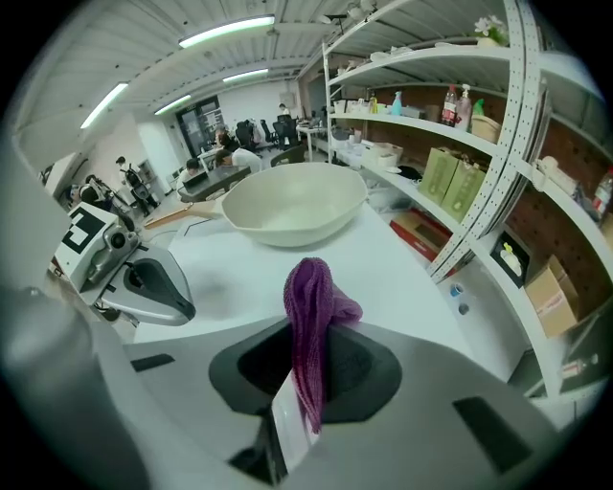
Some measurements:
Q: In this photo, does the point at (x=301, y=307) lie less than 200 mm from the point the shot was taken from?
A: yes
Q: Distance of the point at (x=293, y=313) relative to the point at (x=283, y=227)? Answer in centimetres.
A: ~26.7 cm
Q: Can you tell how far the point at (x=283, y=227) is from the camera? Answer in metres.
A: ~0.342 m
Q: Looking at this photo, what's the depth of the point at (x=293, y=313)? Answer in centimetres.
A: ~9.6 cm
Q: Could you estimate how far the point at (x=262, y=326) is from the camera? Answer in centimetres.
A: ~7.9 cm
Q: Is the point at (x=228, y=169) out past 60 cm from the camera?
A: yes
